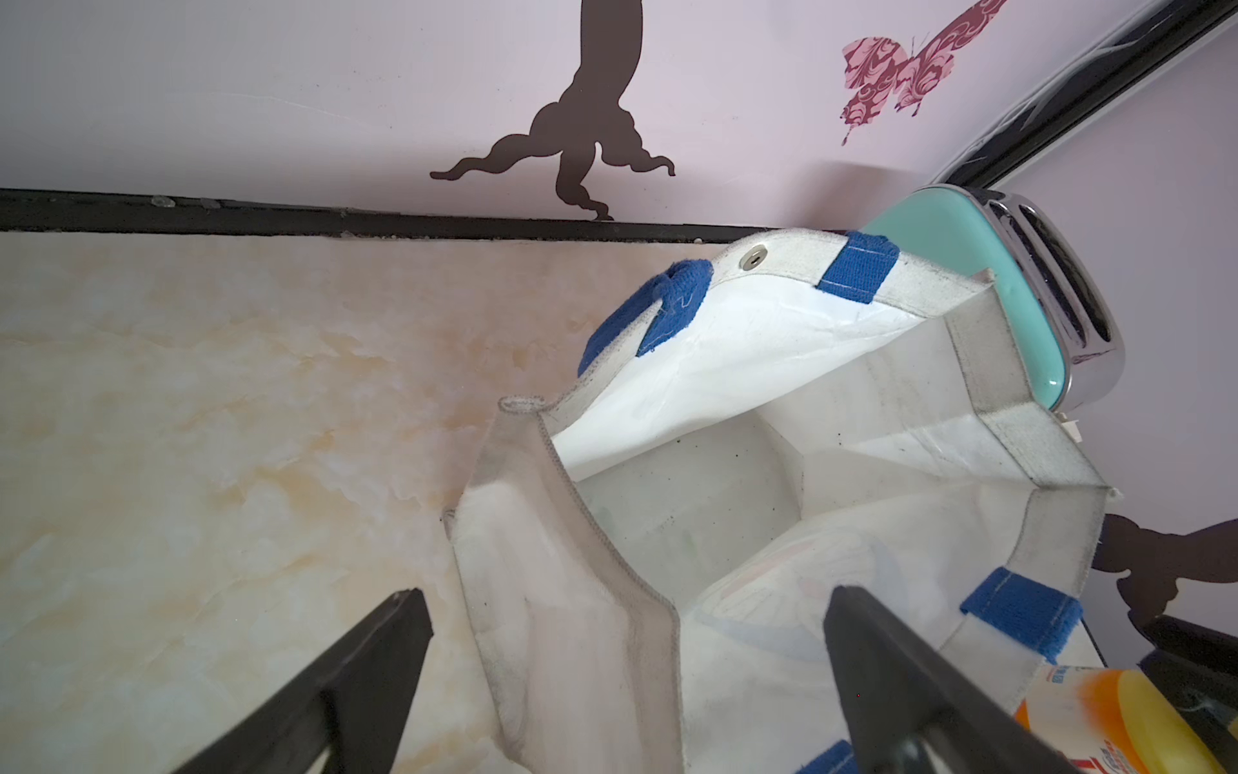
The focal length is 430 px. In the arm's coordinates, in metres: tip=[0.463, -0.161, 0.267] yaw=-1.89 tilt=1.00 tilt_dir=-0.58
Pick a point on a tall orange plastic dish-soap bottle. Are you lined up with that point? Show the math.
Tall orange plastic dish-soap bottle: at (1098, 713)
Spot straight below the gripper: (492, 614)
Gap right in the image ~ 0.328 m
Gap up in the image ~ -0.049 m
Image right, in the arm's axes = (cos(yaw), sin(yaw)) = (cos(-1.89), sin(-1.89)) = (-0.314, -0.949)
Image up, in the arm's axes = (-sin(yaw), cos(yaw)) = (0.949, -0.314)
Move = gap right * image right + gap up * image up = 0.328 * (-0.314, -0.949) + (-0.049) * (0.949, -0.314) = (-0.149, -0.296) m
New position = tip + move = (0.463, -0.161) + (-0.149, -0.296) = (0.314, -0.457) m
Distance to move = sqrt((-0.149)**2 + (-0.296)**2) = 0.331 m
Lined up (within 0.02 m)? 0.331 >= 0.02, so no
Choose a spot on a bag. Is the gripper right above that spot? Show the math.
Bag: at (732, 460)
Spot straight below the gripper: (492, 614)
Gap right in the image ~ 0.218 m
Gap up in the image ~ 0.126 m
Image right, in the arm's axes = (cos(yaw), sin(yaw)) = (cos(-1.89), sin(-1.89)) = (-0.314, -0.949)
Image up, in the arm's axes = (-sin(yaw), cos(yaw)) = (0.949, -0.314)
Move = gap right * image right + gap up * image up = 0.218 * (-0.314, -0.949) + 0.126 * (0.949, -0.314) = (0.051, -0.246) m
New position = tip + move = (0.463, -0.161) + (0.051, -0.246) = (0.514, -0.407) m
Distance to move = sqrt(0.051**2 + (-0.246)**2) = 0.251 m
Lined up (within 0.02 m)? 0.251 >= 0.02, so no
